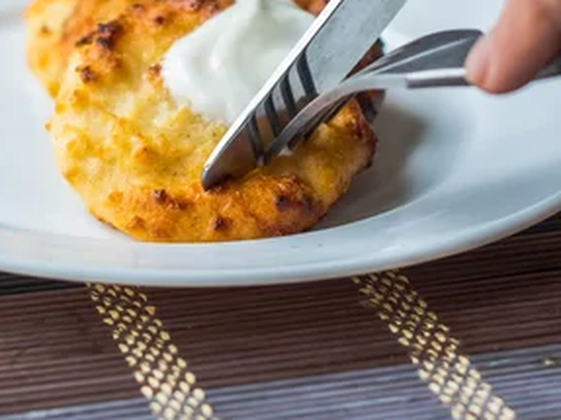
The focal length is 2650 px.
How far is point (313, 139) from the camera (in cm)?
63.8
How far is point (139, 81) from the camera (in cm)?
65.2
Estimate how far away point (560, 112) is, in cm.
67.1
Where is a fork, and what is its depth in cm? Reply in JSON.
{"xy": [409, 73], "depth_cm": 60.8}
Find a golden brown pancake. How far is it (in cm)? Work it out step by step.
Position in the image: (174, 141)
Edges: (65, 83), (331, 204)
Span in pixels = sqrt((331 - 65)^2 + (204 - 83)^2) = 292 px
True span ≈ 7.0 cm
Depth = focal length * true span / span in pixels = 2650 * 7.0 / 292 = 63.5 cm
